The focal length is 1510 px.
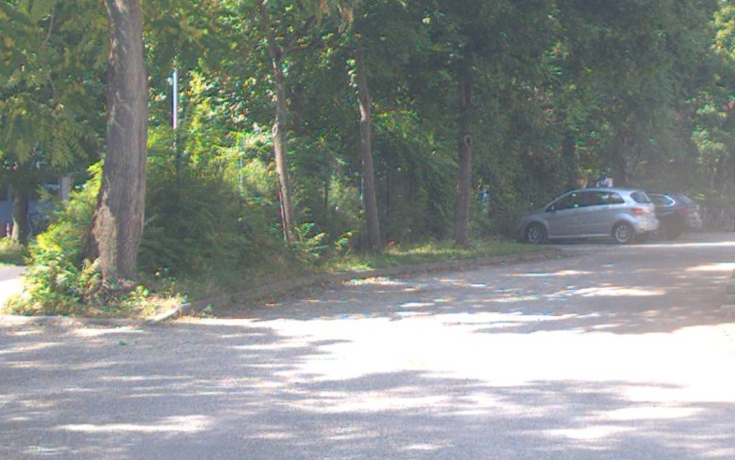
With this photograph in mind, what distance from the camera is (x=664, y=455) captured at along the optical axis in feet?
28.8

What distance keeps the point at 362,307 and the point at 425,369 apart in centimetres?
607

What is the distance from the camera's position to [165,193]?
818 inches

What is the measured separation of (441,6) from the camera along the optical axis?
90.0 ft

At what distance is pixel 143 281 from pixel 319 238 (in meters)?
6.35

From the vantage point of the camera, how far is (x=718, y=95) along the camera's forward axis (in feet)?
209

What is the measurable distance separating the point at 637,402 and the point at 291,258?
12.9 meters

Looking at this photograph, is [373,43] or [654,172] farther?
[654,172]

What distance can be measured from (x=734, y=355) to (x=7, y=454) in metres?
7.23

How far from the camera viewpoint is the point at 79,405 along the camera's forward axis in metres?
11.1

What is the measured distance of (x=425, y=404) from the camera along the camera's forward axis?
436 inches

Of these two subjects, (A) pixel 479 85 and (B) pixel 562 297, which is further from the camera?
(A) pixel 479 85

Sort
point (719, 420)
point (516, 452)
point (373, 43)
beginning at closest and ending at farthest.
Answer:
1. point (516, 452)
2. point (719, 420)
3. point (373, 43)

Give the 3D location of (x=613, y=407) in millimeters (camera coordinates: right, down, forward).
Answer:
(1770, 1213, 10760)

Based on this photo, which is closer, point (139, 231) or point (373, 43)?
point (139, 231)

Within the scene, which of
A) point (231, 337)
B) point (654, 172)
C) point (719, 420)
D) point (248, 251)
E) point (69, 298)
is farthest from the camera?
point (654, 172)

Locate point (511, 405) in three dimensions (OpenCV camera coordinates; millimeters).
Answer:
(1042, 1213, 10933)

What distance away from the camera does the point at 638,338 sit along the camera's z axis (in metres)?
15.3

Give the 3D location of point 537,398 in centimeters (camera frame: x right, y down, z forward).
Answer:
(127, 121, 1127)

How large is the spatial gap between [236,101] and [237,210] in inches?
205

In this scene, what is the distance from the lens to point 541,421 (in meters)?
10.1

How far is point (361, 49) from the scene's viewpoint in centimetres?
2718

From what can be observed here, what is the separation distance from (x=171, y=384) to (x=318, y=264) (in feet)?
41.9
